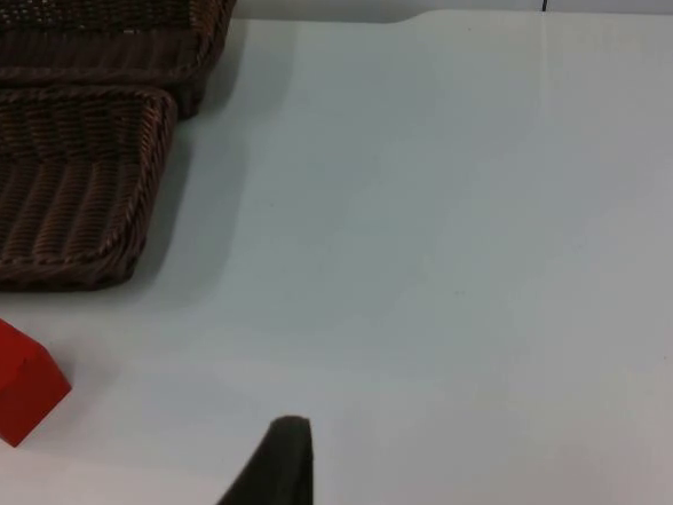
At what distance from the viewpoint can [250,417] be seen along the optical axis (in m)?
0.434

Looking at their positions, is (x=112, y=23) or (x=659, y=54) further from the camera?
(x=112, y=23)

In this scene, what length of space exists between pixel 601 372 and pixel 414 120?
0.282m

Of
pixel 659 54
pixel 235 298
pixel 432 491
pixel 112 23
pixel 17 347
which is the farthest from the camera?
pixel 112 23

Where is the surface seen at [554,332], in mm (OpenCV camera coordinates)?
(145, 53, 463)

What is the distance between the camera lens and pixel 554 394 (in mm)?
432

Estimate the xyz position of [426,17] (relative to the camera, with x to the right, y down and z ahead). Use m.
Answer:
(0.093, -0.242, 0.731)

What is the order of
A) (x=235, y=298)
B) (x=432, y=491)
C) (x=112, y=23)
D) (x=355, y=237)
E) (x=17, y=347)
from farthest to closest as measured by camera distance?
1. (x=112, y=23)
2. (x=355, y=237)
3. (x=235, y=298)
4. (x=17, y=347)
5. (x=432, y=491)

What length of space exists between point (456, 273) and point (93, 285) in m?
0.256

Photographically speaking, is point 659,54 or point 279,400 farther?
point 659,54

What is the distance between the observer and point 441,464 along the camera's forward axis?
15.97 inches

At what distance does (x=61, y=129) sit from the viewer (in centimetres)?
58.0

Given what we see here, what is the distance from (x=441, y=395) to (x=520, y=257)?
132 millimetres

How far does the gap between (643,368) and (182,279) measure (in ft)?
1.050

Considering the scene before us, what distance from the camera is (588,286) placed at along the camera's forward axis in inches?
19.15

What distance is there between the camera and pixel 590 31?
69.6 cm

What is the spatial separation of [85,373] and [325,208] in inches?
8.46

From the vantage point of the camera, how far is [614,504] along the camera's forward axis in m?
0.384

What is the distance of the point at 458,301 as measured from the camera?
0.484 metres

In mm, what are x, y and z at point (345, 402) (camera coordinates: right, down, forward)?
(5, 95, 437)

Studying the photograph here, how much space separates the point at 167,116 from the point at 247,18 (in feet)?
0.915

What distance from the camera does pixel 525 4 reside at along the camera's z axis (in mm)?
721
